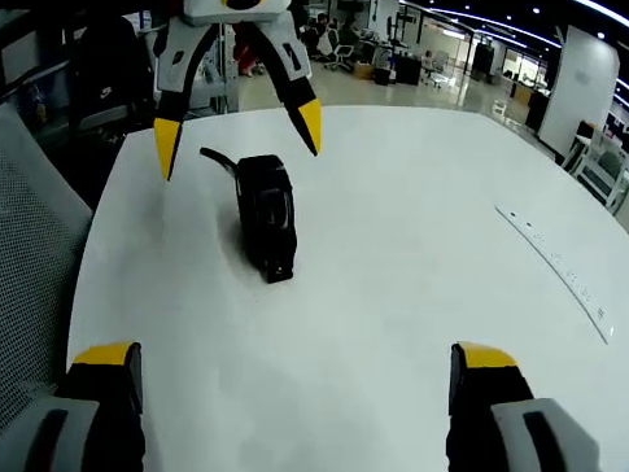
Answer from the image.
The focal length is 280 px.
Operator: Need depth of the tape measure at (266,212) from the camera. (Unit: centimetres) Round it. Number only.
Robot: 23
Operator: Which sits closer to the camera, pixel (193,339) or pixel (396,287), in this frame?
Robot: pixel (193,339)
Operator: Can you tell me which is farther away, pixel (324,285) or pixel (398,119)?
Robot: pixel (398,119)
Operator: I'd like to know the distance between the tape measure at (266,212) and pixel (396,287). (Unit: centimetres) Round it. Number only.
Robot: 14
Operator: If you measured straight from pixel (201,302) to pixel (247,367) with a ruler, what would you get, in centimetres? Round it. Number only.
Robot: 7
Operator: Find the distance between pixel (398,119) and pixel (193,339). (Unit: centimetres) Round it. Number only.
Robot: 63
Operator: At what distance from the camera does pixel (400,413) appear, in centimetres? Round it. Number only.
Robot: 17
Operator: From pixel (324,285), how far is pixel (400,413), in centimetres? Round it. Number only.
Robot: 13
